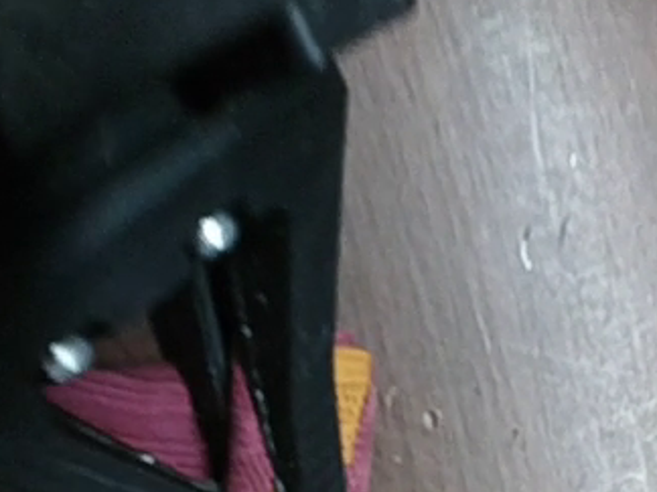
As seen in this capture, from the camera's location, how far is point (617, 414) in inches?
5.01

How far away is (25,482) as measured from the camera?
6.1 cm

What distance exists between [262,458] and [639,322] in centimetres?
8.2

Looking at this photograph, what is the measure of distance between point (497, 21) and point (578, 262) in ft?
0.180

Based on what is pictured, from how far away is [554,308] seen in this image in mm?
131

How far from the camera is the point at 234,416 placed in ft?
0.345

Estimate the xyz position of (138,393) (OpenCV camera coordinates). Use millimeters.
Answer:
(-35, 26, 120)

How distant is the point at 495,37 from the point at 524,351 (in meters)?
0.067

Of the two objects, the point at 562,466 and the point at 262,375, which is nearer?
the point at 262,375

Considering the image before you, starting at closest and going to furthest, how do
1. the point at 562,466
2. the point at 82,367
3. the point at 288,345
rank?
1. the point at 82,367
2. the point at 288,345
3. the point at 562,466

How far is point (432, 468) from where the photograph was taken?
0.126 m

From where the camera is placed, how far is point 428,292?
0.131 metres

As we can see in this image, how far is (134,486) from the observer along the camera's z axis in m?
0.073

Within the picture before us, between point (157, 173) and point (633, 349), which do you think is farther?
point (633, 349)

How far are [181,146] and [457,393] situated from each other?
8.2cm

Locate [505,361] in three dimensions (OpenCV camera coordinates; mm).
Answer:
(35, 22, 129)

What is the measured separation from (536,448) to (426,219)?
1.99 inches

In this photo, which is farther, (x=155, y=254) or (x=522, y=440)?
(x=522, y=440)

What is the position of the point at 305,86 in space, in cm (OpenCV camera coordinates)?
(-0.3, -1.8, 7.6)

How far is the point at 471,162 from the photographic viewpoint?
0.135 meters

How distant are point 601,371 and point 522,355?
0.017 meters

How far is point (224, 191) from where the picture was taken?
72 millimetres

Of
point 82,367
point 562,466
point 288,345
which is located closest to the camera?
point 82,367
